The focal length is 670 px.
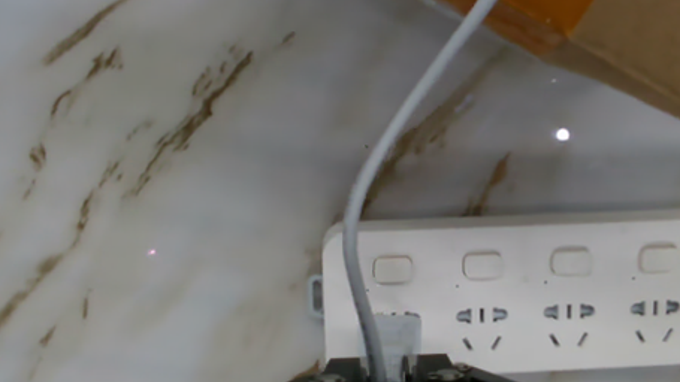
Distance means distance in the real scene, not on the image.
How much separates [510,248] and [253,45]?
0.156 metres

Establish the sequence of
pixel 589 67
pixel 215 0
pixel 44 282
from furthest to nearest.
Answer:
pixel 44 282 > pixel 215 0 > pixel 589 67

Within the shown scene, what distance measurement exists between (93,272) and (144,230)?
33 millimetres

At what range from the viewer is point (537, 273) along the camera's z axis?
31.7 centimetres

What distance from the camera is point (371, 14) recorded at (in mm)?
323

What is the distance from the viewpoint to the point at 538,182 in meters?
0.339

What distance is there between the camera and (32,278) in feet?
1.139

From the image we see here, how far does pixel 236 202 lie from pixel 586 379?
0.687ft

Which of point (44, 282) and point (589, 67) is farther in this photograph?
point (44, 282)

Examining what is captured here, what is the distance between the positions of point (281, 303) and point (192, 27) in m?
0.143

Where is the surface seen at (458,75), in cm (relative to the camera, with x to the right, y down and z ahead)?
(5.8, -5.7, 32.9)

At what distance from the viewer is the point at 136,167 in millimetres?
337

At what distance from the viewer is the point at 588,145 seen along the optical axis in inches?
13.21

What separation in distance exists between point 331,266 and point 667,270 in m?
0.163

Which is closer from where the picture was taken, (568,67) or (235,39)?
(568,67)

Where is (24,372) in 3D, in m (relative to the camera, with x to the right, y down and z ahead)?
(-0.158, 0.092, 0.356)

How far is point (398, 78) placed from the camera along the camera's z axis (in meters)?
0.329

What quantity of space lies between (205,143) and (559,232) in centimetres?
17.6

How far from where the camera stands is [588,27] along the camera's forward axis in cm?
18.6

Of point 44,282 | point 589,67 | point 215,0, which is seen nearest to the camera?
point 589,67

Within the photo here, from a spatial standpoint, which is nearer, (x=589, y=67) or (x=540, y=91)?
(x=589, y=67)

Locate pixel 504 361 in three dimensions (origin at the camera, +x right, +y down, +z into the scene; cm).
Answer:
(8.0, 8.4, 32.6)

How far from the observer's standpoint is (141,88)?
33.0cm
